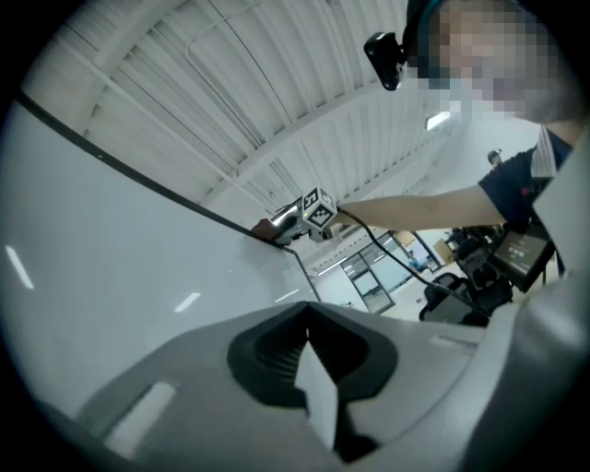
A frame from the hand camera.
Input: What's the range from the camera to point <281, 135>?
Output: 1.102 m.
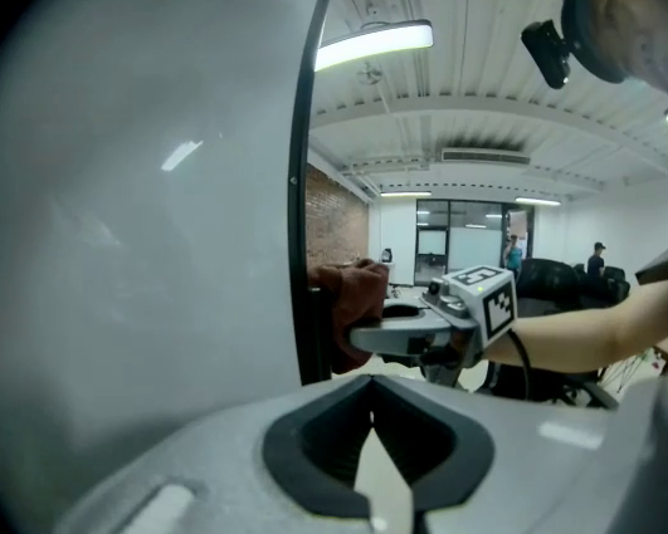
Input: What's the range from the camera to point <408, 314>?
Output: 0.215 m.
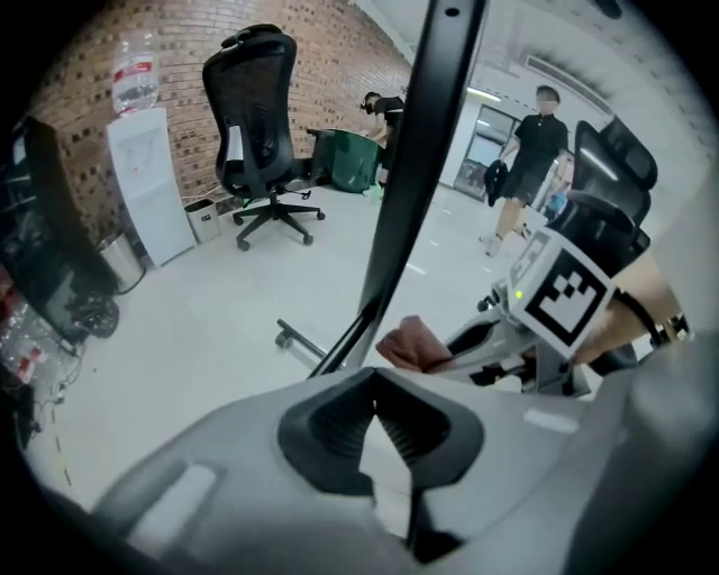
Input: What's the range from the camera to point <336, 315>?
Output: 0.648 m.
